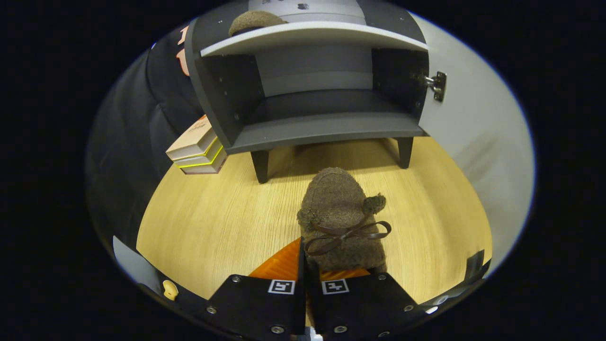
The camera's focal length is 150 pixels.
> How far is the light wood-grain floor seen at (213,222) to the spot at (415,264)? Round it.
0.37 m
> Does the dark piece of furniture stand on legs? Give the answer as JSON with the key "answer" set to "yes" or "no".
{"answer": "yes"}
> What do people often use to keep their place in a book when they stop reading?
A bookmark
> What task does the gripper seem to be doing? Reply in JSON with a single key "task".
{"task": "handling a fuzzy brown shoe or slipper in front of a small dark cabinet"}
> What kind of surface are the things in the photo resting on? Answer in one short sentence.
They are on a light wood-grain surface.
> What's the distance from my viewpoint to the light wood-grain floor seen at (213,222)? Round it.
0.26 m
